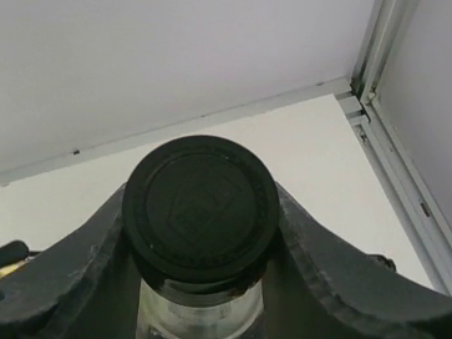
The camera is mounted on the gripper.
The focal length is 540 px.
**Question:** teleop here, will the black cap fit between the pads at 6 cm open?
**Answer:** yep

**Question:** How far away does the black cap sit from the point where this was shot?
**Answer:** approximately 10.1 cm

